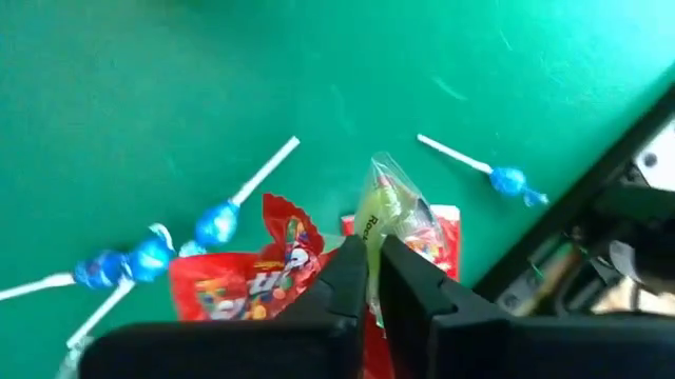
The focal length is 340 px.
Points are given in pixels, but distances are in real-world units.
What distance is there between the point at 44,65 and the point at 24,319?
0.141m

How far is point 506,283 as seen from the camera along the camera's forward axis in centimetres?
23.5

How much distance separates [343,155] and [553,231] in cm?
15.6

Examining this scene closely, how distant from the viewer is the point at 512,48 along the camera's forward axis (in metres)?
0.223

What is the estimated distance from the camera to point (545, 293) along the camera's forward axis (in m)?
0.239

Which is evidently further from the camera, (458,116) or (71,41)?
(458,116)

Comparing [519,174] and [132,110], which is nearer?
[132,110]

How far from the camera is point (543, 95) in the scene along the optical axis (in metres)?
0.233

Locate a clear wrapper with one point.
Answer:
[389, 205]

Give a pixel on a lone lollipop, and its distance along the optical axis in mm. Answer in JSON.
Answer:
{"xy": [509, 181], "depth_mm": 229}

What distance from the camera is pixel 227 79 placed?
19.3 cm

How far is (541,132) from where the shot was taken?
237 mm

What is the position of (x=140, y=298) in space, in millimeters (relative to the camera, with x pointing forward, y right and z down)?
(202, -121, 65)

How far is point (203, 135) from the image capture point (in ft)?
0.640

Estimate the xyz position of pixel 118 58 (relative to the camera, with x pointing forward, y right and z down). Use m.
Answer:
(0.181, -0.120, -0.071)

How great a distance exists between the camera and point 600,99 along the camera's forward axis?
24.2cm

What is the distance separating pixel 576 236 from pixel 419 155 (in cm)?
12.2

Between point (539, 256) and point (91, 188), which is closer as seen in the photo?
point (91, 188)

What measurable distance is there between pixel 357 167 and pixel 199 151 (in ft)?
0.308
